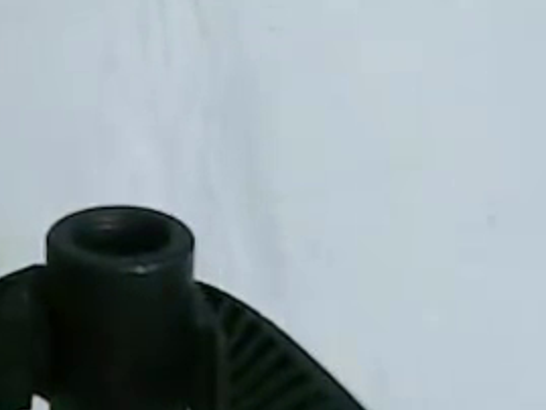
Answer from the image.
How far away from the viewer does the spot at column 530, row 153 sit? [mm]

About 221 mm from the camera.

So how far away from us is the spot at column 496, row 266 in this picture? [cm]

Roughly 21.3 cm from the viewpoint.

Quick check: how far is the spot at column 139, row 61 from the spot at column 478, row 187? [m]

0.083 m

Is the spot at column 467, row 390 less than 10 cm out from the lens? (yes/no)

No

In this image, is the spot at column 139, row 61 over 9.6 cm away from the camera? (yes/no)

Yes

